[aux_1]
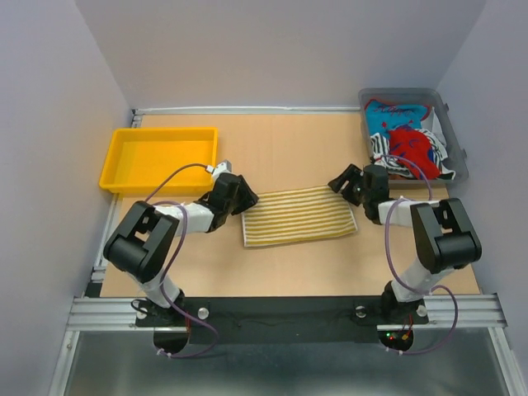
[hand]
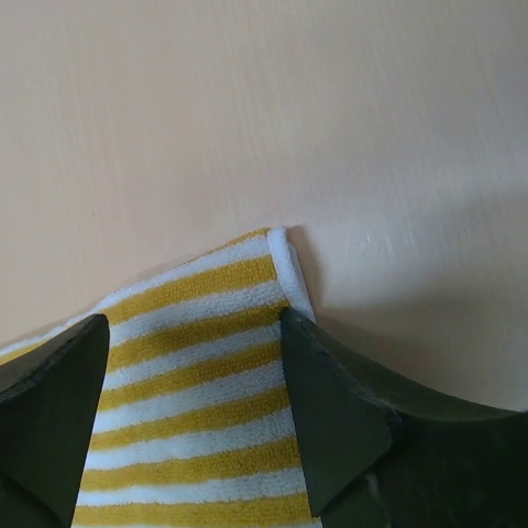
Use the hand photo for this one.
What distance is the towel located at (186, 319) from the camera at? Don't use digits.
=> six inches
